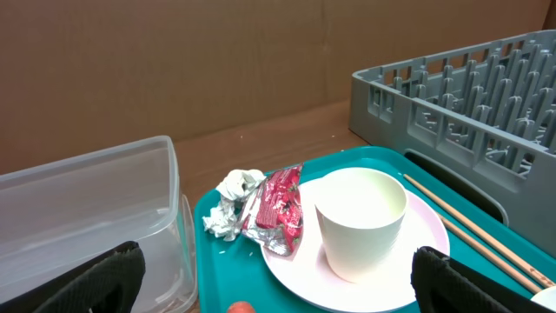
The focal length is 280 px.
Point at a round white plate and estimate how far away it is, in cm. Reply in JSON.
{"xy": [301, 270], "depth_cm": 27.4}
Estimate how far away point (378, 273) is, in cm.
25.4
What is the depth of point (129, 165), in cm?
35.4
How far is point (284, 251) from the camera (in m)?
0.285
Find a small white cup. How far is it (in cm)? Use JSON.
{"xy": [361, 201], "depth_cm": 26.1}
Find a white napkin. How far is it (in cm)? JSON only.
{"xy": [241, 181], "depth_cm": 34.0}
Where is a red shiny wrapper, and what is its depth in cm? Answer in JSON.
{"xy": [271, 216], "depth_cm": 29.6}
